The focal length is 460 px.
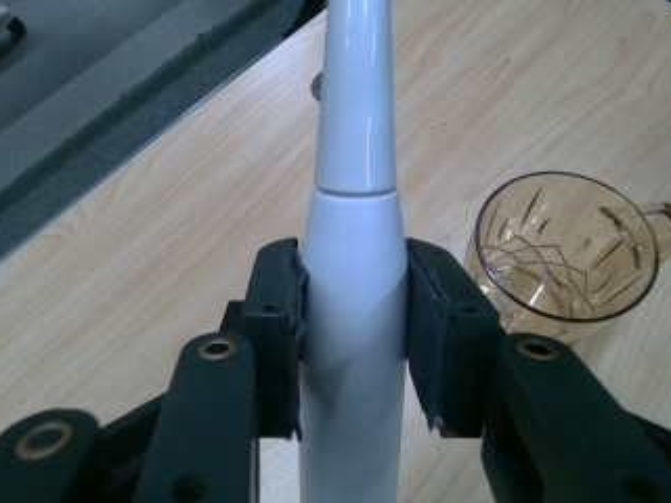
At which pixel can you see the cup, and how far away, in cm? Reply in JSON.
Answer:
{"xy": [575, 256], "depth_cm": 27.0}

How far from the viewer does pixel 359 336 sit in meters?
0.092

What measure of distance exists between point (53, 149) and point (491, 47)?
1.226 metres

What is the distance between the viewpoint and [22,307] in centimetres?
33.2

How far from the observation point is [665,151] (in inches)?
13.69

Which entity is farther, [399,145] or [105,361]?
[399,145]

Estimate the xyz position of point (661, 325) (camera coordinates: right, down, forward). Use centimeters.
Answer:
(19.9, 4.6, 29.1)

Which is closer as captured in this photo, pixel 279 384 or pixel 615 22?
pixel 279 384

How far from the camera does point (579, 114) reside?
0.370 m

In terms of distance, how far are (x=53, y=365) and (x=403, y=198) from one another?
0.282 m

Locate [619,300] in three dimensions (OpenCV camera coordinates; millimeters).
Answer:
(130, 23, 217)

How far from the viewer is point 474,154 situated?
361 mm

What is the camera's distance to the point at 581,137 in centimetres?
36.0

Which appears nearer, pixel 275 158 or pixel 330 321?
pixel 330 321

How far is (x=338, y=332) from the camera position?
9.2 centimetres

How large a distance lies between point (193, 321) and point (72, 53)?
4.844 feet

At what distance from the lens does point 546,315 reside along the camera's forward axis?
7.72 inches

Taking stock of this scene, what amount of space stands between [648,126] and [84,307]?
0.447 metres
